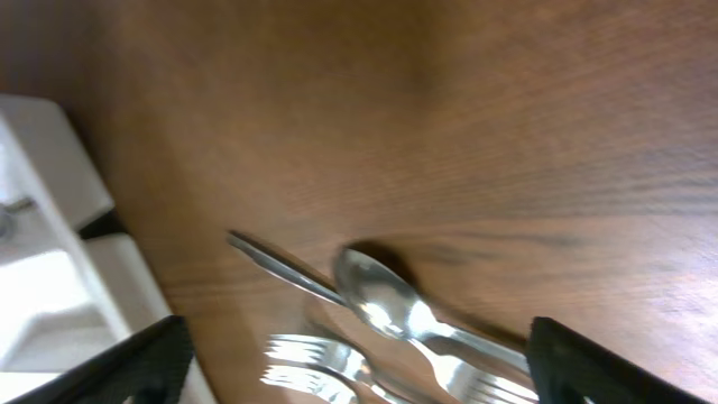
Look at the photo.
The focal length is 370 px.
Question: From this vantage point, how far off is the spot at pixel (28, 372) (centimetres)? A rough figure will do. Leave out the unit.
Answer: 34

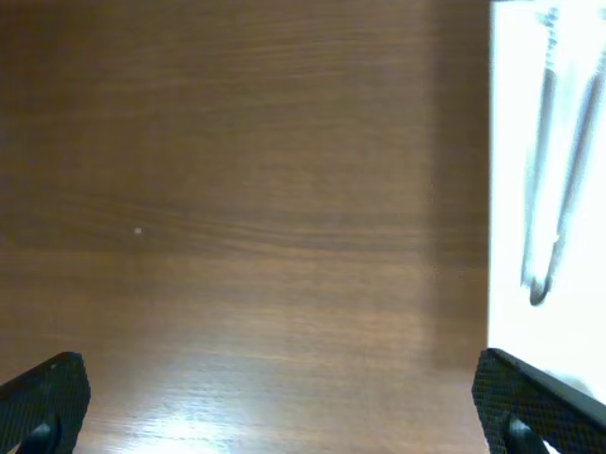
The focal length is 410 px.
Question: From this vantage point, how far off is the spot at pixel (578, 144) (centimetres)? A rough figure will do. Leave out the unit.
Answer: 34

